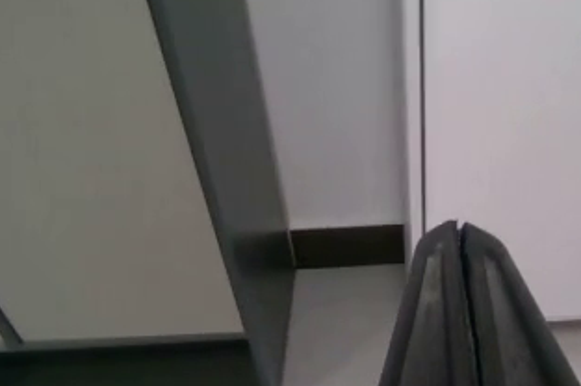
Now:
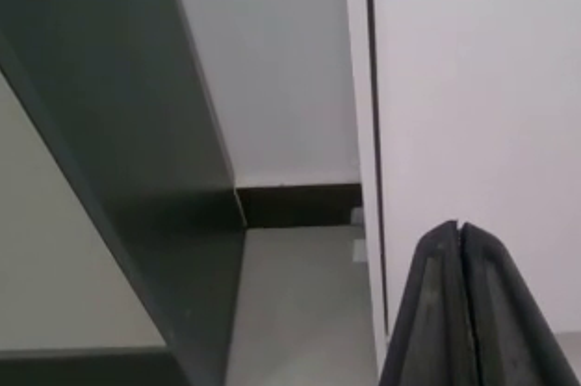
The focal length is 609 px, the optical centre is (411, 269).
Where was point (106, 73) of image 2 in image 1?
[221, 108]
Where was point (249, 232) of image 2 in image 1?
[298, 272]
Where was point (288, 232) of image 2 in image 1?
[331, 272]
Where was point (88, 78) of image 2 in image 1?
[212, 107]
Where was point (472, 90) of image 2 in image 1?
[489, 99]
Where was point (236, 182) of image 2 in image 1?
[290, 225]
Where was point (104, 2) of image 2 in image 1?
[222, 61]
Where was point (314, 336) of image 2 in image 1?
[357, 351]
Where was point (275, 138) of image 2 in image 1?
[325, 187]
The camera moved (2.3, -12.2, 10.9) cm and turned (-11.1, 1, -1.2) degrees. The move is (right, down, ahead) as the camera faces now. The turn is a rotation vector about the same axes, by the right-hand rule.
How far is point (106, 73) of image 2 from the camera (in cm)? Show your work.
Match in image 1: (221, 108)
Lens distortion: small
With the camera's turn undone = (221, 108) rotated by (11.1, -1, 1.2) degrees = (199, -33)
Disparity in y = -33 - 73 = -106 px
Pixels from centre = -33 - 269 = -302 px
Depth = (focal length * move down - pixels from centre * move ahead) / disparity = (609 * (-12.2) - (-302) * 10.9) / (-106) = (-7429.8 - (-3291.8)) / (-106) = -4138 / (-106) = 39.0 cm
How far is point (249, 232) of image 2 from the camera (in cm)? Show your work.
Match in image 1: (298, 272)
Lens distortion: small
With the camera's turn undone = (298, 272) rotated by (11.1, -1, 1.2) degrees = (286, 150)
Disparity in y = 150 - 232 = -82 px
Pixels from centre = 150 - 269 = -119 px
Depth = (focal length * move down - pixels from centre * move ahead) / disparity = (609 * (-12.2) - (-119) * 10.9) / (-82) = (-7429.8 - (-1297.1)) / (-82) = -6132.7 / (-82) = 74.8 cm
